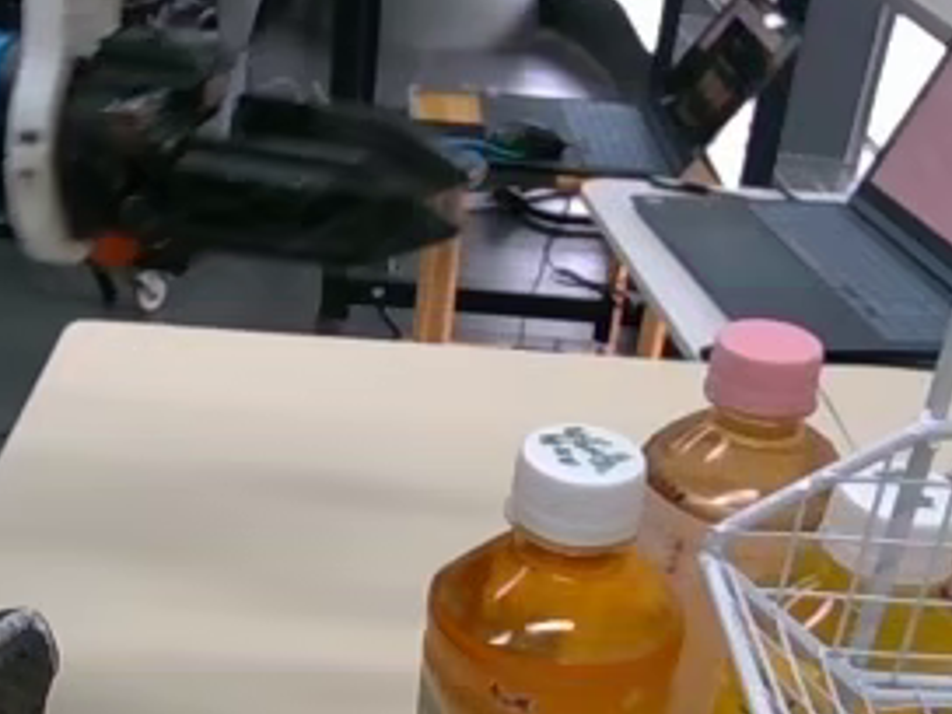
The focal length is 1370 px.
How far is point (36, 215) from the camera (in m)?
0.377
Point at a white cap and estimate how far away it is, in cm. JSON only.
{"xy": [579, 474], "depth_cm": 32.9}
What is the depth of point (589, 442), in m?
0.342
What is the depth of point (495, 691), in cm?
33.7
